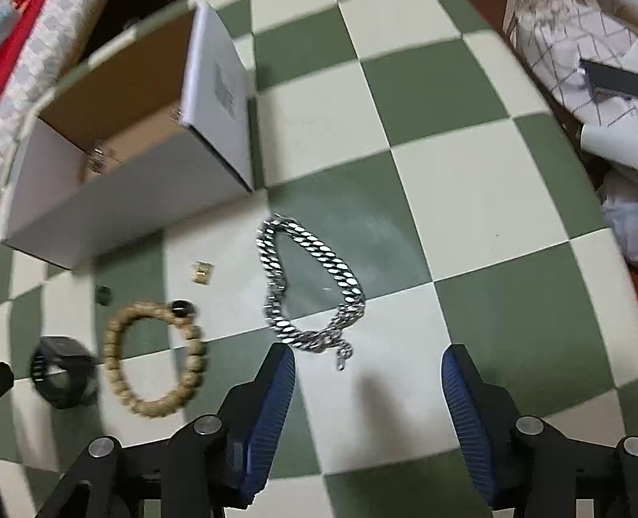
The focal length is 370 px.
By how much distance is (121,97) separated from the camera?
0.247 metres

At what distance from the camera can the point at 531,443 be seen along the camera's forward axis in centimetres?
6.1

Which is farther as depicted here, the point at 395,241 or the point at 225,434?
the point at 395,241

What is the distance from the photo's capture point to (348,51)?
0.231 meters

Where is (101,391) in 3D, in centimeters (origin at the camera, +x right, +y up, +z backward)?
(-15.0, -8.8, -21.1)

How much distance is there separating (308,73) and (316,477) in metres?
0.244

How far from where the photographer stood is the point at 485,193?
0.578 ft

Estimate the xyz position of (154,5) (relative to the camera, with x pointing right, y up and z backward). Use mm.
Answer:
(-757, 1078, -1235)

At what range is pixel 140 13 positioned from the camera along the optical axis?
1.248 meters

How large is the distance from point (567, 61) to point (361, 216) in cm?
51.9

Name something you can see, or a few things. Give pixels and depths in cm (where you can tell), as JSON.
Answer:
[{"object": "checked table", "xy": [491, 208], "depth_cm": 17.3}, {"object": "small dark ring", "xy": [103, 294]}, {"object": "black wristband", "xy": [64, 370]}, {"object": "wooden bead bracelet", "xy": [154, 354]}, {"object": "silver chain", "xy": [308, 282]}, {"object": "open white cardboard box", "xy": [126, 203], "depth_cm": 19.4}]

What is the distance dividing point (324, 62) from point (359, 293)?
162 mm

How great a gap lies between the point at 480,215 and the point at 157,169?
0.541 ft

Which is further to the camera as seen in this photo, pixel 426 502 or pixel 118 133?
pixel 118 133

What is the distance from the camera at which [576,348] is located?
0.141 metres

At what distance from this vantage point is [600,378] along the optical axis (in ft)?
0.437

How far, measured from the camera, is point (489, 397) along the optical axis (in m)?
0.080

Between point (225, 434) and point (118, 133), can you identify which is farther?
point (118, 133)
